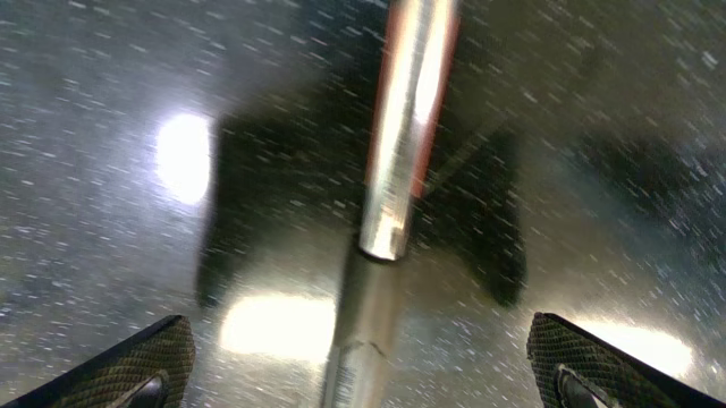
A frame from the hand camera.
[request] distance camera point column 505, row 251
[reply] 9.4cm.
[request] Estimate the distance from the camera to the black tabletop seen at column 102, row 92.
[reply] 7.9cm.
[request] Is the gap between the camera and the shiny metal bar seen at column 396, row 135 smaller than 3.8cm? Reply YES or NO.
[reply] NO.
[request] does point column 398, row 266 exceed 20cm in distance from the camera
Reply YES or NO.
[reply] NO.
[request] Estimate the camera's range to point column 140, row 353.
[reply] 7.6cm.
